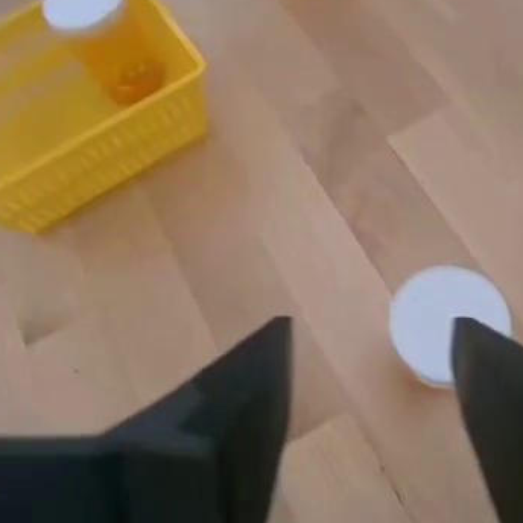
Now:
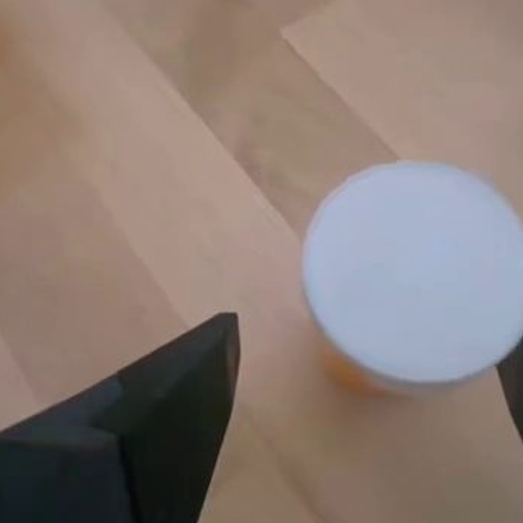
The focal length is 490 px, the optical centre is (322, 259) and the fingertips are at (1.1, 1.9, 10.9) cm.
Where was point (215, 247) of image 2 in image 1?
[332, 285]
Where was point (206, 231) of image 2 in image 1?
[327, 274]
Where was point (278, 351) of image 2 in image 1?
[365, 356]
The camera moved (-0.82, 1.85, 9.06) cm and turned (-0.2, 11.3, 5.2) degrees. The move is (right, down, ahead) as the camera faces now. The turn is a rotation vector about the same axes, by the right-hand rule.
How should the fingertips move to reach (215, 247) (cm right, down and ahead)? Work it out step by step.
Match in image 1: (332, 285)
Lens distortion: small
With the camera's turn undone = (332, 285) rotated by (0.2, -11.3, -5.2) degrees = (237, 287)
Disparity in y = 287 - 247 = 40 px
Pixels from centre = 287 - 259 = 28 px
Depth = (focal length × move down - pixels from centre × move ahead) / disparity = (490 × 1.85 - 28 × 9.06) / 40 = (906.5 - 253.68) / 40 = 652.82 / 40 = 16.3 cm
Right of the camera = (x - centre x) × depth / focal length = (215 - 322) × 16.3 / 490 = -3.6 cm
Down from the camera = (y - centre y) × depth / focal length = (247 - 259) × 16.3 / 490 = -0.4 cm
From the fingertips = (right, down, depth) - fingertips = (-3.6, -0.4, 16.3) - (1.1, 1.9, 10.9) = (-4.7, -2.3, 5.4) cm
Between the fingers? no
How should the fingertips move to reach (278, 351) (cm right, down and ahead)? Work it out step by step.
Match in image 1: (365, 356)
Lens distortion: small
With the camera's turn undone = (365, 356) rotated by (0.2, -11.3, -5.2) degrees = (277, 354)
Disparity in y = 354 - 351 = 3 px, too small to triangulate
Depth by eye ≈ 13.7 cm
Right of the camera = (x - centre x) × depth / focal length = (278 - 322) × 13.7 / 490 = -1.2 cm
Down from the camera = (y - centre y) × depth / focal length = (351 - 259) × 13.7 / 490 = 2.6 cm
From the fingertips = (right, down, depth) - fingertips = (-1.2, 2.6, 13.7) - (1.1, 1.9, 10.9) = (-2.3, 0.7, 2.8) cm
Between the fingers? no
